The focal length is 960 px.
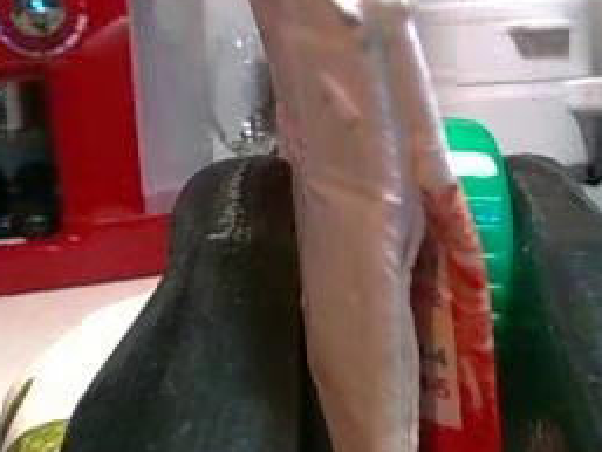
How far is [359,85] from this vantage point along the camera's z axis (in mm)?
61

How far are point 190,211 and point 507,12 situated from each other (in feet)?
2.55

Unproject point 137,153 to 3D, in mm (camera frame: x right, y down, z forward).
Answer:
(-133, -60, 778)

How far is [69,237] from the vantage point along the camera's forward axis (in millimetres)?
773

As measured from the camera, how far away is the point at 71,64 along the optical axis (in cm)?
75.0

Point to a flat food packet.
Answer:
[378,312]

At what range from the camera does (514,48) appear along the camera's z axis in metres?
0.82

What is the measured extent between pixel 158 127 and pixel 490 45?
29.5 centimetres

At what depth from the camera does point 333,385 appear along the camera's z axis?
0.07 meters

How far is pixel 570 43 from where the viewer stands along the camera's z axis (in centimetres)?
82.8

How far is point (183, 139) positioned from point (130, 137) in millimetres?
55

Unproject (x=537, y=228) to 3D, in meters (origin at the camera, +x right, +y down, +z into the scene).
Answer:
(0.018, 0.000, 0.073)

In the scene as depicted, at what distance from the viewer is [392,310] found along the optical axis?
0.207ft

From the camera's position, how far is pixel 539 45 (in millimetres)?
820
